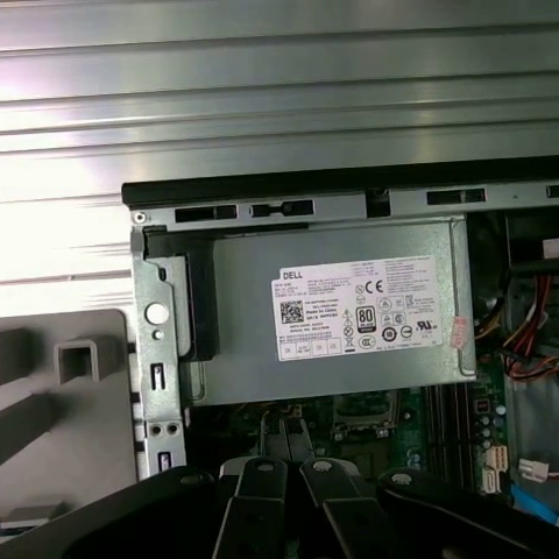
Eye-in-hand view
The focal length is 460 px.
- Which one is farther, camera-wise: the power supply @ (x=337, y=316) or the socket @ (x=360, y=410)?
1) the socket
2) the power supply
- 1)
- How far away from the viewer does the fixture @ (x=12, y=408) sit?
1) 63.1 cm
2) 31.6 cm
- 2)
- Estimate the power supply @ (x=337, y=316)'s real width, not how big it looks in the image.
1) 7.9 cm
2) 4.3 cm
- 1)
- What distance separates the green board @ (x=418, y=430) from the camera?
1) 35.9 cm
2) 16.8 cm
- 1)
- What length does the power supply @ (x=337, y=316) have?
1) 11.8 cm
2) 3.9 cm
3) 5.6 cm
4) 8.1 cm
- 1)
